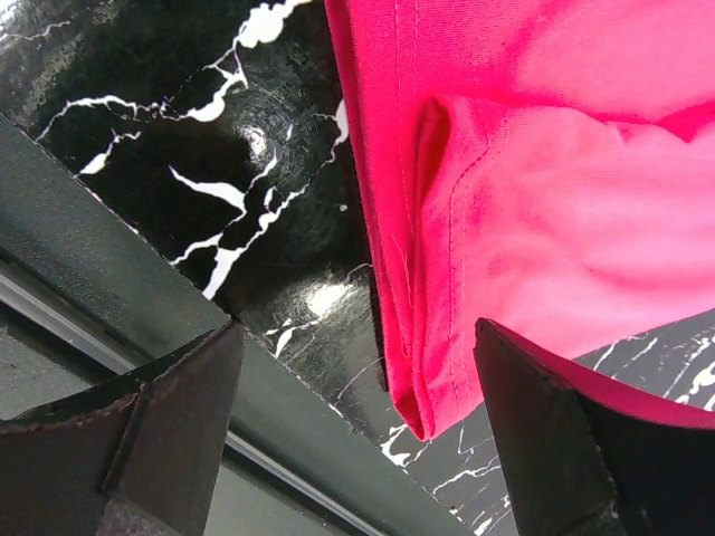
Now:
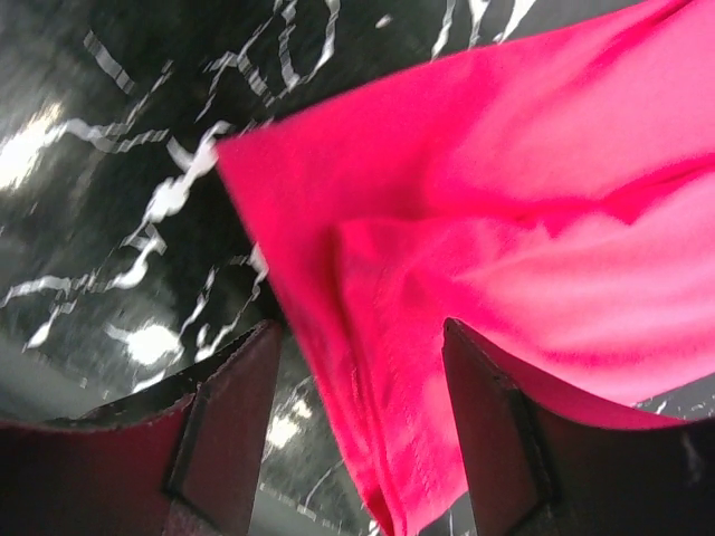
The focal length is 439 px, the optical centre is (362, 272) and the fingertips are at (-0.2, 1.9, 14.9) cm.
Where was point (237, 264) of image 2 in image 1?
[322, 117]
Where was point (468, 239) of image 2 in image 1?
[553, 135]
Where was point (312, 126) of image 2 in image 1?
out of view
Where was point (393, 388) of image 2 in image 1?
[446, 282]
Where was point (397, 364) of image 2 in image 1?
[454, 257]
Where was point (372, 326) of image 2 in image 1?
[444, 216]
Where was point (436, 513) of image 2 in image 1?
[462, 413]
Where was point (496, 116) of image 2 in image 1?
[593, 7]
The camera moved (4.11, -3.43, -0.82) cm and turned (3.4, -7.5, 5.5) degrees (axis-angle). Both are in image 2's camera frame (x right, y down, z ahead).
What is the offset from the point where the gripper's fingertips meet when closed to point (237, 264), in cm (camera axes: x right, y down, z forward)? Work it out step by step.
Match in image 1: (322, 117)
Lens distortion: small
With the camera's turn undone = (322, 117) rotated by (-3.4, 7.5, -5.5) degrees = (367, 148)
Parallax in x = 367 − 237 = 130 px
Pixels from centre = 367 − 362 = 5 px
Depth = (focal length × move right − pixels from centre × move ahead) / parallax = (439 × 4.11 − 5 × (-0.82)) / 130 = (1804.29 − (-4.1)) / 130 = 1808.39 / 130 = 13.9 cm
Right of the camera = (x − centre x) × depth / focal length = (237 − 362) × 13.9 / 439 = -4.0 cm
Down from the camera = (y − centre y) × depth / focal length = (264 − 272) × 13.9 / 439 = -0.3 cm
From the fingertips = (right, down, depth) − fingertips = (-4.0, -0.3, 13.9) − (-0.2, 1.9, 14.9) = (-3.8, -2.2, -1.0) cm
Is that point where the fingertips would close? no
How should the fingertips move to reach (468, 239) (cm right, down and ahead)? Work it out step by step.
Match in image 1: (553, 135)
Lens distortion: small
With the camera's turn undone = (553, 135) rotated by (-3.4, 7.5, -5.5) degrees = (607, 134)
Parallax in x = 607 − 468 = 139 px
Pixels from centre = 607 − 362 = 245 px
Depth = (focal length × move right − pixels from centre × move ahead) / parallax = (439 × 4.11 − 245 × (-0.82)) / 139 = (1804.29 − (-200.9)) / 139 = 2005.19 / 139 = 14.4 cm
Right of the camera = (x − centre x) × depth / focal length = (468 − 362) × 14.4 / 439 = 3.5 cm
Down from the camera = (y − centre y) × depth / focal length = (239 − 272) × 14.4 / 439 = -1.1 cm
From the fingertips = (right, down, depth) − fingertips = (3.5, -1.1, 14.4) − (-0.2, 1.9, 14.9) = (3.7, -3.0, -0.5) cm
Is that point where the fingertips would close? no
